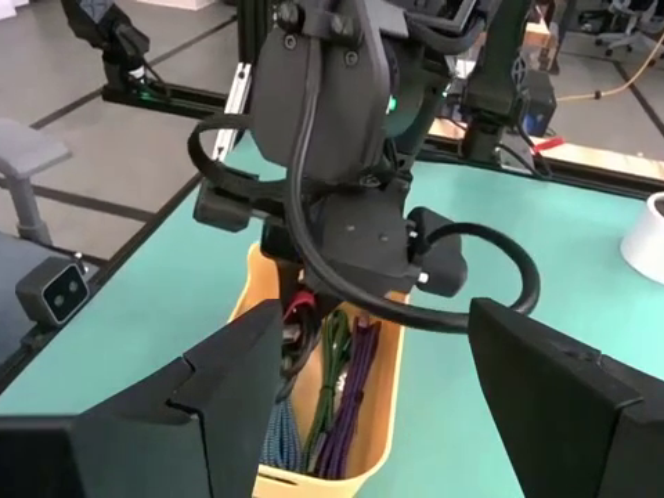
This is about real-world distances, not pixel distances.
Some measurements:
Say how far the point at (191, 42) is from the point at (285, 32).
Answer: 144.7 inches or so.
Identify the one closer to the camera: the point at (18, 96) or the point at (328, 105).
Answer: The point at (328, 105) is closest.
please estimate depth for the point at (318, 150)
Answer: Estimated at 7.4 inches.
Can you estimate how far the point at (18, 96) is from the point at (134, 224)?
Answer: roughly 61.7 inches
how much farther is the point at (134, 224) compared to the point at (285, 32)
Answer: The gap is 66.3 inches.
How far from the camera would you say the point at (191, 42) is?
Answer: 133.2 inches.
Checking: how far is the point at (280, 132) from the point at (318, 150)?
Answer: Roughly 0.7 inches in a straight line.
